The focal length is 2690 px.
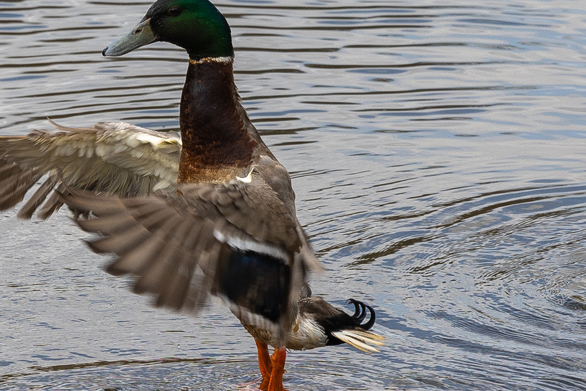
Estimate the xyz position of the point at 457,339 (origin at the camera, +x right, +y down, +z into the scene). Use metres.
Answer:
(0.77, 0.68, 12.66)

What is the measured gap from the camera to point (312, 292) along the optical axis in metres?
13.3

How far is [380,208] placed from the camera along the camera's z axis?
51.4 ft

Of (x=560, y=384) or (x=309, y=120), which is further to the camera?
(x=309, y=120)

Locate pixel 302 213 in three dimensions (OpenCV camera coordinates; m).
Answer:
(0.05, 0.10, 15.27)

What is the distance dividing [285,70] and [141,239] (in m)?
10.3

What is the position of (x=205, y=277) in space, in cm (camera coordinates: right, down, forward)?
(-33, 31, 1009)

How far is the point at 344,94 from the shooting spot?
1927cm

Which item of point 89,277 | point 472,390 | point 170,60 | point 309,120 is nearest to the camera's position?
point 472,390

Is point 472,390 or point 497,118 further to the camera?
point 497,118

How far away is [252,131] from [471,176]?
4250 millimetres

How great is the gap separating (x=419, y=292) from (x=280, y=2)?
9.42 meters

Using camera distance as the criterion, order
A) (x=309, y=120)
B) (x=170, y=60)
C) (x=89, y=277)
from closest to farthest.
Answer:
(x=89, y=277)
(x=309, y=120)
(x=170, y=60)

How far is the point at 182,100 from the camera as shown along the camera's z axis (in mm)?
12279

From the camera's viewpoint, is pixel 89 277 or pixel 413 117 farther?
pixel 413 117

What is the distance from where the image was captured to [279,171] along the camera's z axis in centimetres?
1194

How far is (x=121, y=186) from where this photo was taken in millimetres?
13141

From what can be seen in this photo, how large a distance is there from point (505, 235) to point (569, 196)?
122cm

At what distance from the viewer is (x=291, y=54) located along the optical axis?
2073 centimetres

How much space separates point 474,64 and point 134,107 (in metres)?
3.33

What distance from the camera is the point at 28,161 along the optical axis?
12775mm

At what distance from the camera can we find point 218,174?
12.0 meters

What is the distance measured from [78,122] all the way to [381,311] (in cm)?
484
